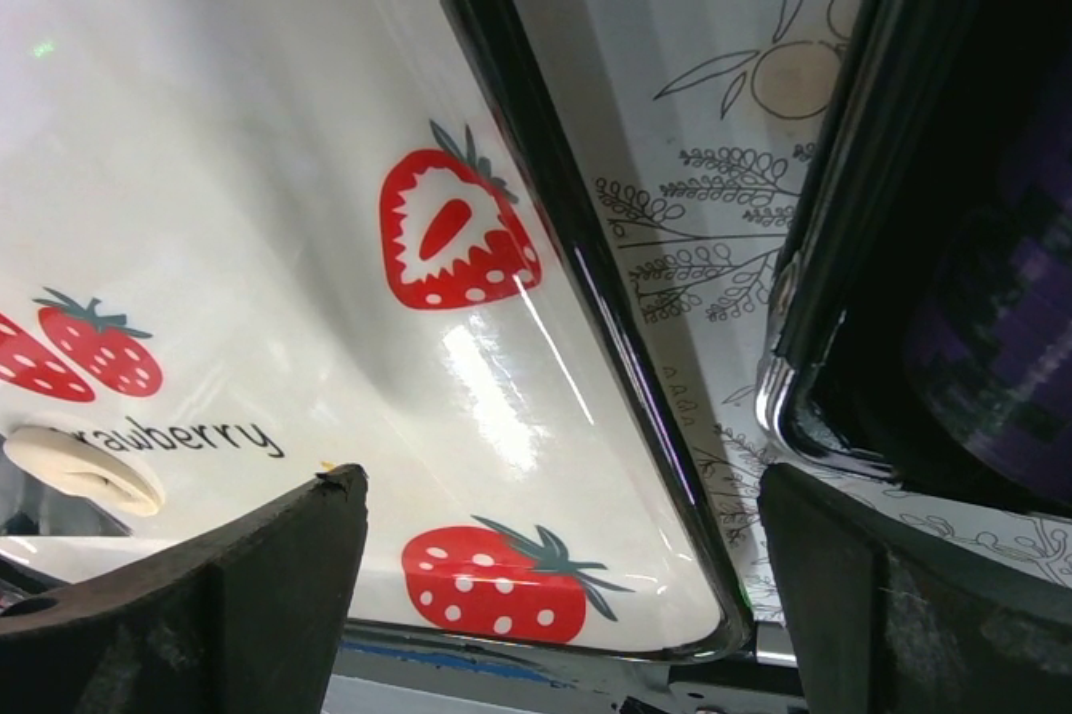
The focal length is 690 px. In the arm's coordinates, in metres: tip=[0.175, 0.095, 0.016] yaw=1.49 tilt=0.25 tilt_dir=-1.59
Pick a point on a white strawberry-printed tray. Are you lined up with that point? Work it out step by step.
White strawberry-printed tray: at (223, 276)
Where the gripper would land: (576, 429)
Offset right in the image ≈ -0.078 m
Offset up in the image ≈ 0.030 m
Image right, in the arm's axes = (cos(yaw), sin(yaw)) = (cos(1.49), sin(1.49)) = (0.081, 0.997)
Image up, in the arm's axes = (-sin(yaw), cos(yaw)) = (-0.997, 0.081)
Move = offset right × image right + offset up × image up = -0.078 × (0.081, 0.997) + 0.030 × (-0.997, 0.081) = (-0.036, -0.075) m
New position = tip + move = (0.175, 0.095) + (-0.036, -0.075) = (0.139, 0.020) m
Length of the move = √((-0.036)² + (-0.075)²) = 0.083 m
Lined up (within 0.02 m)? 0.083 ≥ 0.02, so no
